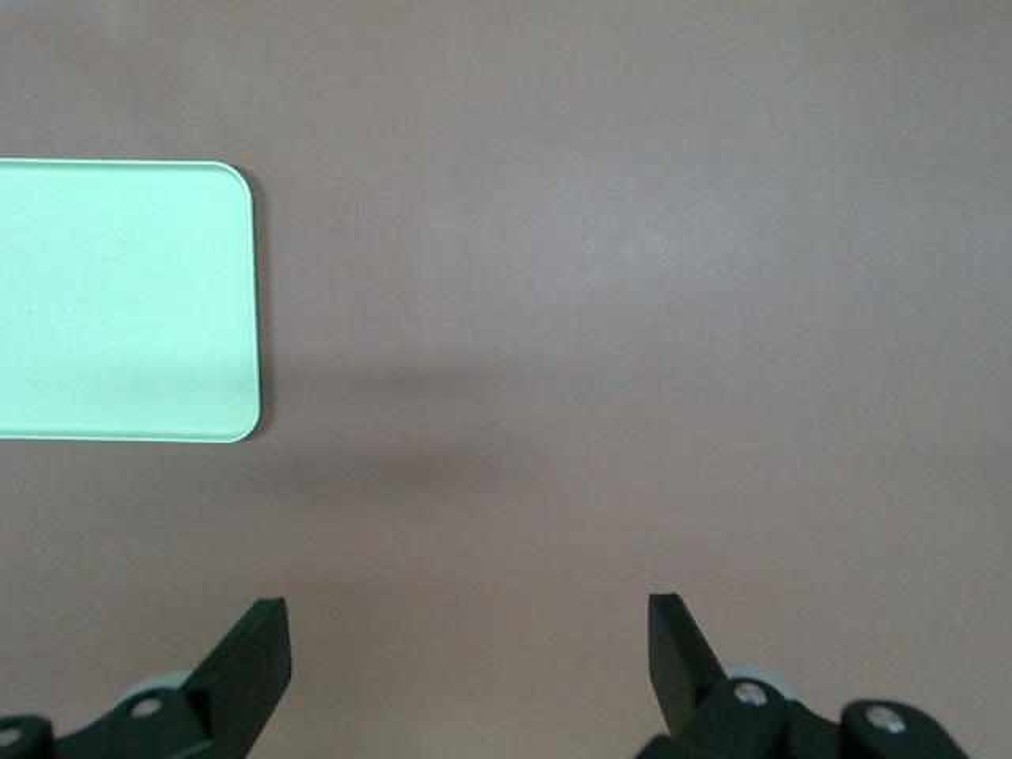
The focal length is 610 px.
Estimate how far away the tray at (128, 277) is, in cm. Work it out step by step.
Actual span ≈ 26.7 cm
Edges: (129, 162), (129, 440)
Span in the image = 440 - 162 = 278 px
Depth = focal length * actual span / span in the image = 610 * 26.7 / 278 = 58.6 cm
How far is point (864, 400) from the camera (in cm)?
58.7
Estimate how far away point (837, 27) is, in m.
0.540
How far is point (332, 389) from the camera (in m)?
0.597
